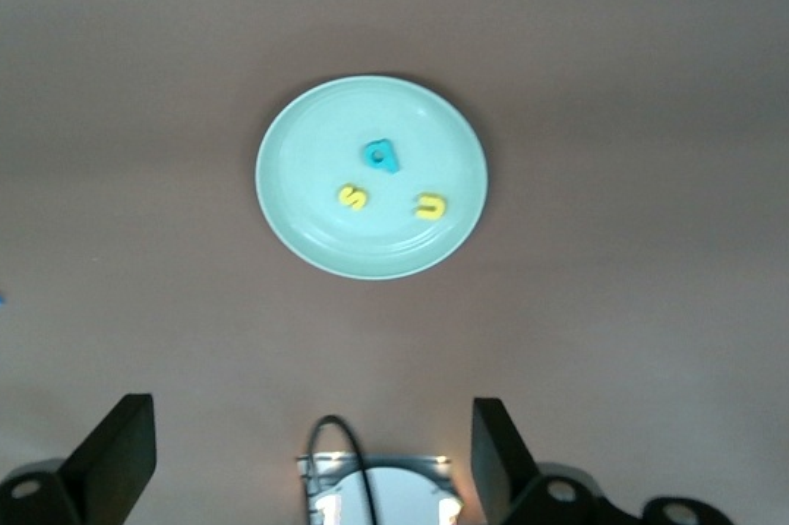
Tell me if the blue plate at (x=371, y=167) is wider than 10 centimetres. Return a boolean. true
